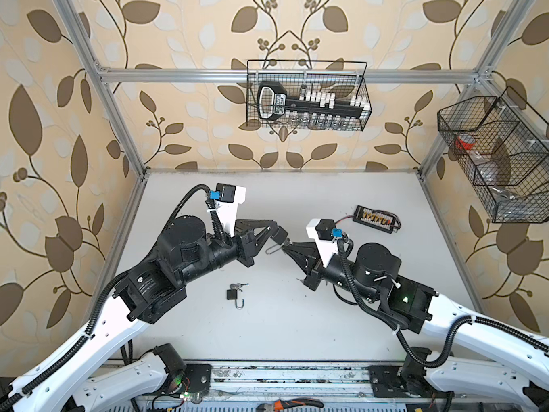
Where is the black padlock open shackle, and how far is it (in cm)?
(231, 294), 89.6 cm
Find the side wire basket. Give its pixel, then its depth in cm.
(523, 172), 74.2 cm
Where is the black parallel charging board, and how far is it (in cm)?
(380, 220), 105.5 cm
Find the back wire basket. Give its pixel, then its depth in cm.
(299, 94), 83.2 cm
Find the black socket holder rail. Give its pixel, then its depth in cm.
(273, 103), 86.0 cm
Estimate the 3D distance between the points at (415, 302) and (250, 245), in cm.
30.1
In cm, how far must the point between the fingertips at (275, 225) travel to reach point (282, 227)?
1.9
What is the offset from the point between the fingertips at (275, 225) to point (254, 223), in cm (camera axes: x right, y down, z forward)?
-4.0, -0.7, -3.5
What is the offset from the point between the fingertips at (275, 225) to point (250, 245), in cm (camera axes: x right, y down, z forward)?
-4.6, 2.7, -8.5
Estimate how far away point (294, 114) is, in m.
0.889
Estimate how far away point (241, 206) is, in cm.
53.3
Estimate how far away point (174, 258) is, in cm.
43.7
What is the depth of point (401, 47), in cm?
88.6
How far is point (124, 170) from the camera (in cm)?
116.6
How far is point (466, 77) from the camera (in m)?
0.927
